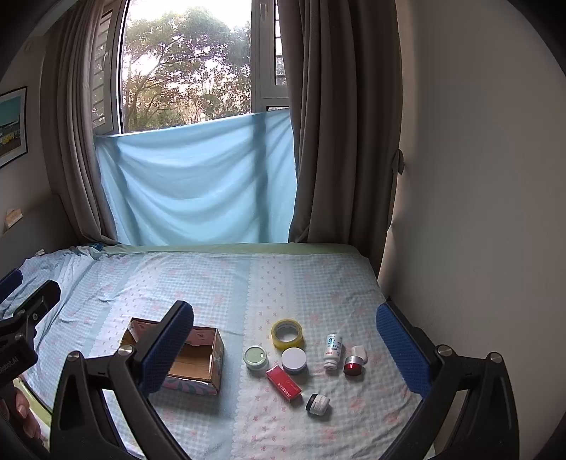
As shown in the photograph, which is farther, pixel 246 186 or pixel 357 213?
pixel 246 186

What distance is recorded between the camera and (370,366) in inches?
20.58

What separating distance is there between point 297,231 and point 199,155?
0.67 meters

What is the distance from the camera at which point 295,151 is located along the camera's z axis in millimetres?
900

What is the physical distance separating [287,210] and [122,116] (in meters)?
1.23

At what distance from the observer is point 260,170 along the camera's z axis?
1.09m

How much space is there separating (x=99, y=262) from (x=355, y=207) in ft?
4.81

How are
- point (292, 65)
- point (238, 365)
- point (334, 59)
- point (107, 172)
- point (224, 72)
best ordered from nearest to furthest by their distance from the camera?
point (238, 365), point (334, 59), point (292, 65), point (224, 72), point (107, 172)

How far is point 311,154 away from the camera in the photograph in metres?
0.83

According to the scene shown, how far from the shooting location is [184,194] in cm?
114.3

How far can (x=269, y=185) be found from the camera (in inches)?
44.94

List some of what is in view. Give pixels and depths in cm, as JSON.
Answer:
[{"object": "bed", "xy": [212, 283], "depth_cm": 84.4}, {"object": "red box", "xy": [284, 388], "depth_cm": 46.7}, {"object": "white bottle", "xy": [333, 350], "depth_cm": 56.2}]

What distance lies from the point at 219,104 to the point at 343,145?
677 mm

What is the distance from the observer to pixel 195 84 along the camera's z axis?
859 mm

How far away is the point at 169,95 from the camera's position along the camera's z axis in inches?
34.37

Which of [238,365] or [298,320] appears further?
[298,320]

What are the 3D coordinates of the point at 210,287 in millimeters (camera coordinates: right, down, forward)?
(-295, 182, 828)

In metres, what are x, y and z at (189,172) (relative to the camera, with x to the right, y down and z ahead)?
(-0.519, -0.386, 1.080)
